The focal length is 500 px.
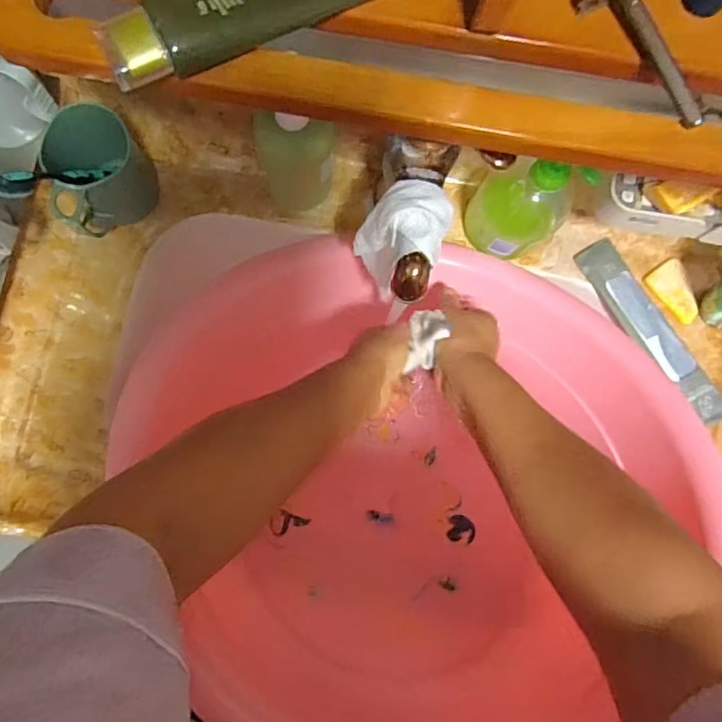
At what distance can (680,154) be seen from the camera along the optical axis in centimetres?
29.1

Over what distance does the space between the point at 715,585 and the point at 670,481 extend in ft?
0.628

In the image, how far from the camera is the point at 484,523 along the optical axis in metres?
0.551

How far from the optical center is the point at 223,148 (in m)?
0.556

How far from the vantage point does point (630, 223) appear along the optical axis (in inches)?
17.94

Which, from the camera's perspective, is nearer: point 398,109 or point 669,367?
point 398,109

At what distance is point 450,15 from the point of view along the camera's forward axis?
287 mm

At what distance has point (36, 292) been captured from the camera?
0.514 m

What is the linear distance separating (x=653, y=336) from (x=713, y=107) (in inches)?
8.89

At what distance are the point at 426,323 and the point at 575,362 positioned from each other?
15.9 centimetres

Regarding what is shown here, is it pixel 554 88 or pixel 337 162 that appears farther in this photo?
pixel 337 162

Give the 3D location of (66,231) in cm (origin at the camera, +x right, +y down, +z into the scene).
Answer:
(-33.0, -14.4, 52.5)

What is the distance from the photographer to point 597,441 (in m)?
0.503

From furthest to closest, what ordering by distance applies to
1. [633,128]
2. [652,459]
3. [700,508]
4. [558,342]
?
[558,342] → [652,459] → [700,508] → [633,128]

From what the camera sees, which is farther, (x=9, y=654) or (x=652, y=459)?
(x=652, y=459)

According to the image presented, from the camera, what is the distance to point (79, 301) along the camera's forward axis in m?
0.538

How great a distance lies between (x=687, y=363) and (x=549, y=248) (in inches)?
7.30

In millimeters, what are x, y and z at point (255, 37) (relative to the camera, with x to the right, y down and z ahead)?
(-59, -177, 264)

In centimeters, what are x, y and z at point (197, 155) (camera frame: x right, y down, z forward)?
(-18.9, -23.5, 55.1)

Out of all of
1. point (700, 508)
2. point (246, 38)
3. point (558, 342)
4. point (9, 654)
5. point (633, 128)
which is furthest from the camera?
point (558, 342)

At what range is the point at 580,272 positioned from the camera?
57.9cm

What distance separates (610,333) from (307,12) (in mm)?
389

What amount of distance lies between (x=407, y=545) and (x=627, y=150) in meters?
0.406
